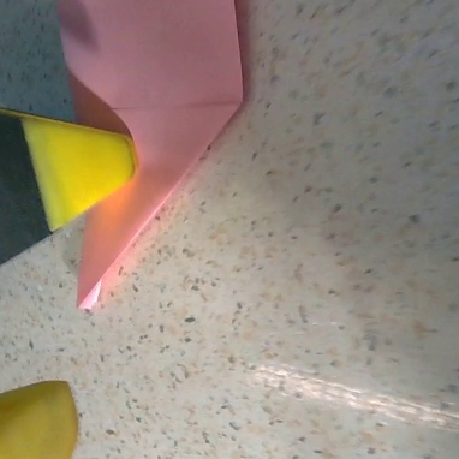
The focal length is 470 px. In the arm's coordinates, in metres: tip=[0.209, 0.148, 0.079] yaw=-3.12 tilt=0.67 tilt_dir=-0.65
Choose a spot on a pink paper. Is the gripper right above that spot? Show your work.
Pink paper: pixel (145, 5)
Where the gripper would land: (388, 323)
Offset right in the image ~ -0.101 m
Offset up in the image ~ 0.122 m
Image right, in the arm's axes = (cos(yaw), sin(yaw)) = (cos(-3.12), sin(-3.12)) = (-1.000, -0.022)
Image up, in the arm's axes = (-sin(yaw), cos(yaw)) = (0.022, -1.000)
Move = offset right * image right + offset up * image up = -0.101 * (-1.000, -0.022) + 0.122 * (0.022, -1.000) = (0.104, -0.120) m
Target = tip + move = (0.209, 0.148) + (0.104, -0.120) = (0.313, 0.028) m
Distance to move = sqrt(0.104**2 + (-0.120)**2) = 0.159 m
Lined up (within 0.02 m)? 0.159 >= 0.02, so no
